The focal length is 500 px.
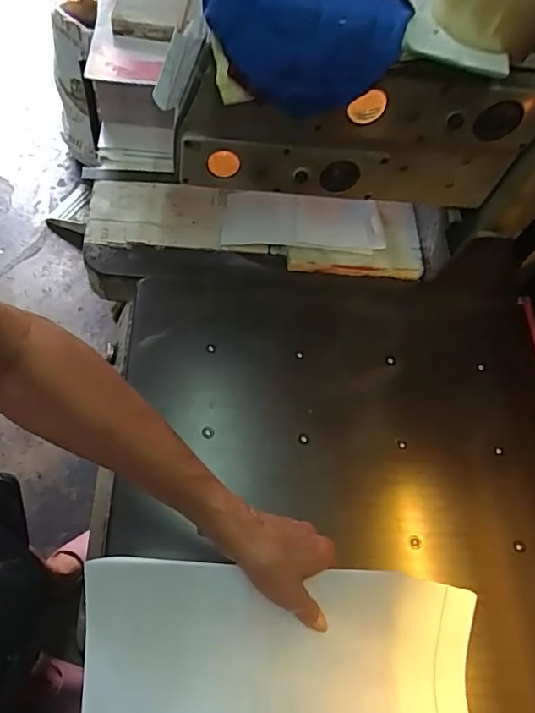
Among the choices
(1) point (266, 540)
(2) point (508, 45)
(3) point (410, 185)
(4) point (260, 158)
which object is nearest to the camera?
(1) point (266, 540)

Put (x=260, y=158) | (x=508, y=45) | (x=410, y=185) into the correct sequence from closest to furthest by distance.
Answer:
(x=508, y=45) < (x=260, y=158) < (x=410, y=185)

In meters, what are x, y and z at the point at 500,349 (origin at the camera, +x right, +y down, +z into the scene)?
(0.299, -0.003, 0.711)

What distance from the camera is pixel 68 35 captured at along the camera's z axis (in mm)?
1445

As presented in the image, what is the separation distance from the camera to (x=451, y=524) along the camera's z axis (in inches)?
23.34

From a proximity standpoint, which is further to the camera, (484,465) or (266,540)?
(484,465)

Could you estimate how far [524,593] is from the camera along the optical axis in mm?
566

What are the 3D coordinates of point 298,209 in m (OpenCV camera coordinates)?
(0.037, -0.200, 0.732)

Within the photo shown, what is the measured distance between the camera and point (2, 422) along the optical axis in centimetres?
140.3

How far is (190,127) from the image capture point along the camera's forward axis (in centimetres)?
55.8

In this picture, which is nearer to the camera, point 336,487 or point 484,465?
point 336,487

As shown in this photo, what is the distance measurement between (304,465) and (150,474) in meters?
0.254

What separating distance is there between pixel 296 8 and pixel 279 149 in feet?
0.435

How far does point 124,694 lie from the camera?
39.9 centimetres

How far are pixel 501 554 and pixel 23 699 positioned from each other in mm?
1111

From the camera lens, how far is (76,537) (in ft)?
4.176

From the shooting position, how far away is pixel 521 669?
0.529 metres

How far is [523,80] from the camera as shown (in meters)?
0.548

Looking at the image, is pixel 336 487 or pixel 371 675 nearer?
pixel 371 675

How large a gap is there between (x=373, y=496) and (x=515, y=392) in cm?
23.8

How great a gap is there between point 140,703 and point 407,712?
23.0cm

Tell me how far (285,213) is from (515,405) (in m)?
0.394

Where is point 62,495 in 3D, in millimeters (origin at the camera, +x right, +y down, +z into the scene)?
(-601, 408, 1355)
